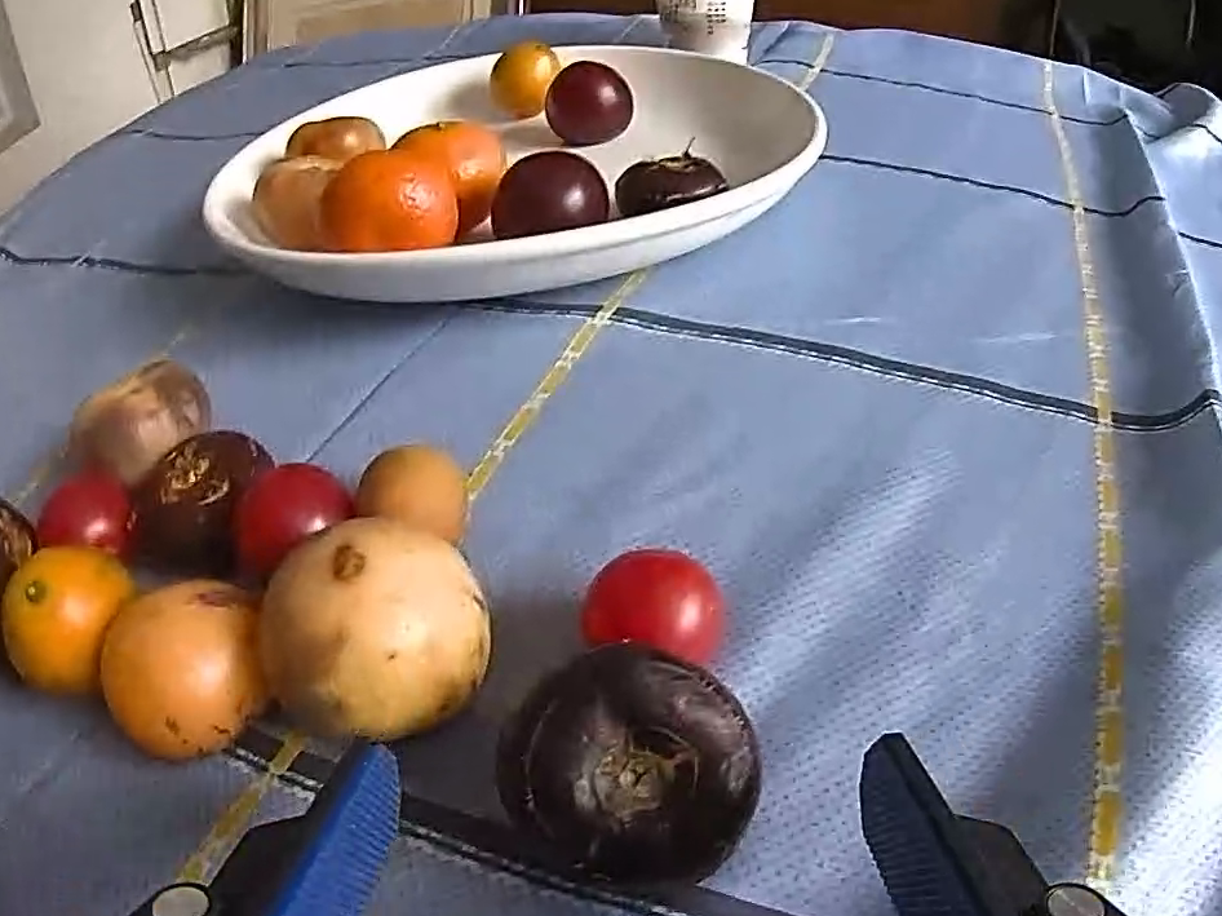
Input: Working leftmost-first in the camera view, which should be grasped before the other, the red tomato at column 655, row 606 or the large pale fruit at column 377, row 632?
Output: The large pale fruit.
Input: Sliding the large pale fruit at column 377, row 632 straight sideways out of the frame, which way is the shorter trip, left or right?
Output: Left.
Input: Working up from the photo's lower edge, would the red tomato at column 655, row 606 be met later than the dark fruit at column 629, row 761?
Output: Yes.
